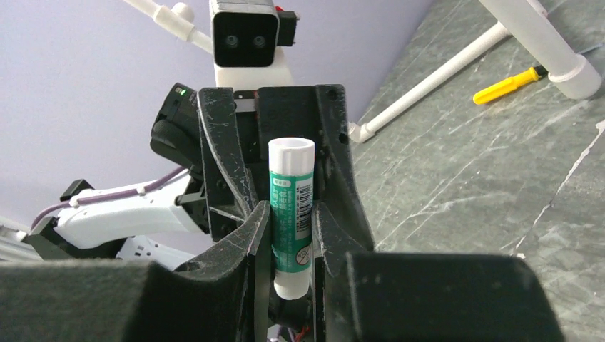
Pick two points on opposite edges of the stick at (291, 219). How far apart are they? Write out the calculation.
Real size ≈ 7.6 cm
Edges: (291, 137), (291, 299)
Size in pixels = 299 - 137 = 162 px
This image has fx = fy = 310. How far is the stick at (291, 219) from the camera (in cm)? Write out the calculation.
Distance from the camera = focal length × real size / size in pixels = 310 × 7.6 / 162 = 14.5 cm
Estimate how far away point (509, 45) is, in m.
0.48
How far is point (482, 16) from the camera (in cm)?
57.4
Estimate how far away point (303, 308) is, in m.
0.56
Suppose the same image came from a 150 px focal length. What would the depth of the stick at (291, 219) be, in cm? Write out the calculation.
Distance from the camera = focal length × real size / size in pixels = 150 × 7.6 / 162 = 7.0 cm
